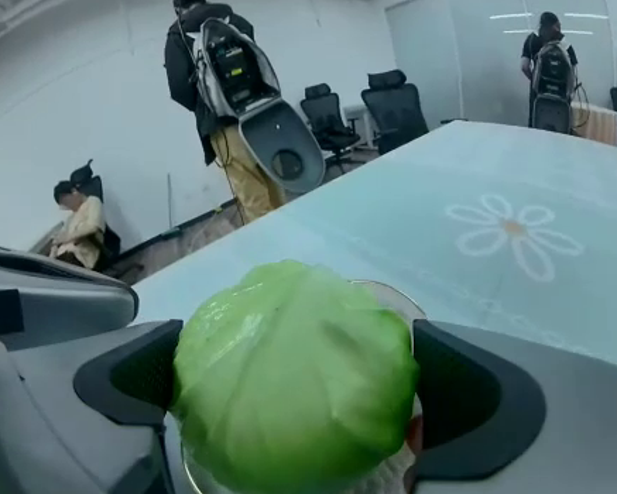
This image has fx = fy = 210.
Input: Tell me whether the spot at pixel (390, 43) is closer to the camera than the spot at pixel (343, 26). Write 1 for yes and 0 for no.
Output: 0
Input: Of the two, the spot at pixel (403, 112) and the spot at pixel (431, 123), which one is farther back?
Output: the spot at pixel (431, 123)
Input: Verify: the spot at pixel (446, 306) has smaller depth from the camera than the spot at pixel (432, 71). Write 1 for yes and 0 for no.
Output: 1
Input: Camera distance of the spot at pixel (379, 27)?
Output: 2.19 metres
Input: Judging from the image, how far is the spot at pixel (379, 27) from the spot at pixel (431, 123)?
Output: 1.74 metres
